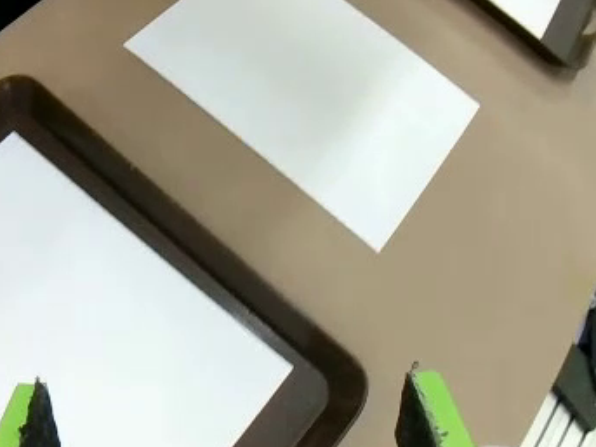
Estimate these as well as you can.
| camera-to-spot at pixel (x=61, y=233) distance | 462 millimetres |
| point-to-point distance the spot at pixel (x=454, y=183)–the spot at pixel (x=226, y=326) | 261 millimetres |
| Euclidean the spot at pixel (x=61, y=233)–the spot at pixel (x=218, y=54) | 226 millimetres |
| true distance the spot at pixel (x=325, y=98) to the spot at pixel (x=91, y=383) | 331 millimetres |
